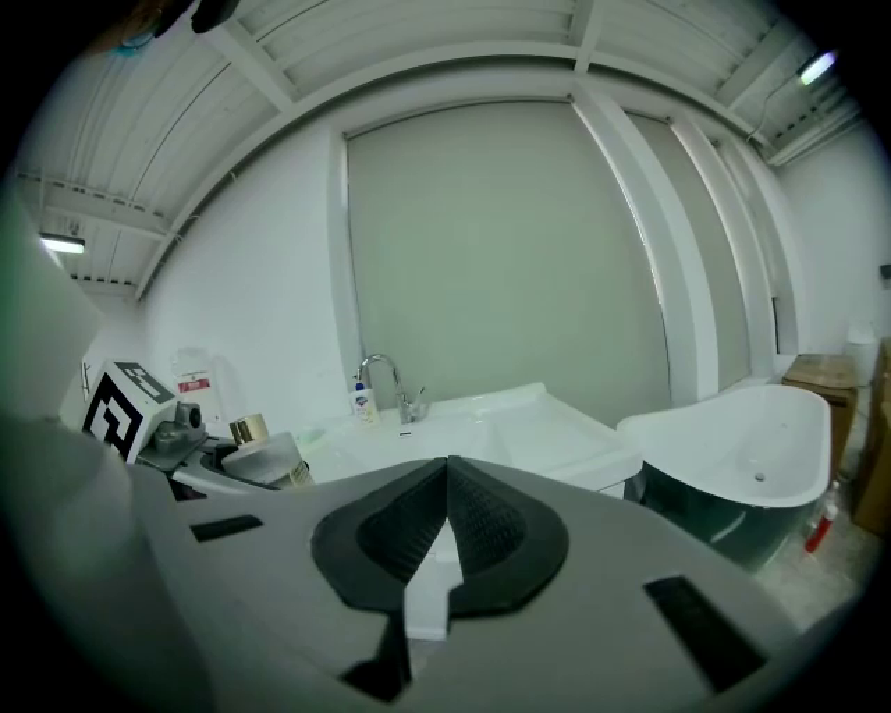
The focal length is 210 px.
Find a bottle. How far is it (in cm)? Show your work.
Pixel: (364, 397)
Edge pixels: (357, 380), (369, 425)
Size in pixels = sqrt((369 - 357)^2 + (425 - 380)^2) = 47 px
Physical size: about 17.4 cm
Depth = focal length * physical size / size in pixels = 210 * 17.4 / 47 = 77.7 cm
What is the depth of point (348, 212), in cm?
99.1
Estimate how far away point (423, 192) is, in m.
0.94
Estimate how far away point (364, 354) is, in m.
0.99
